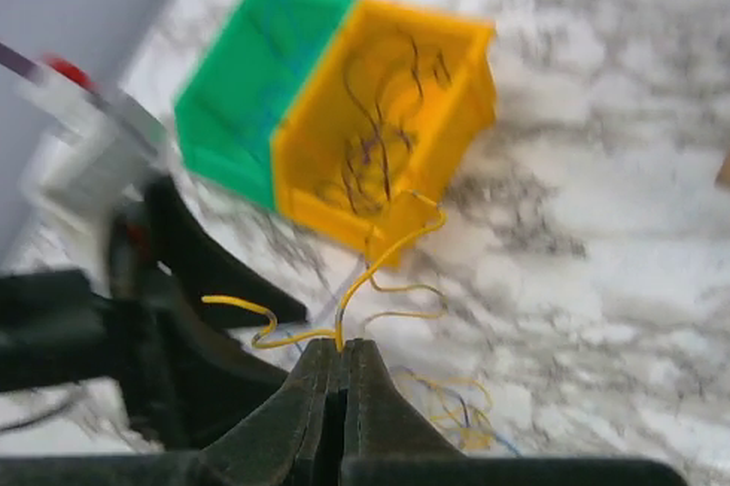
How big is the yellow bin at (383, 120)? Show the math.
Actual size ≈ 18.5 cm
Edge pixels: (318, 230), (453, 16)
Apparent size = √((453 - 318)² + (230 - 16)²) = 253 px
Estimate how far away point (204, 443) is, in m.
0.263
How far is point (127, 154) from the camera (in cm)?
21.5
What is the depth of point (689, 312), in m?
0.374
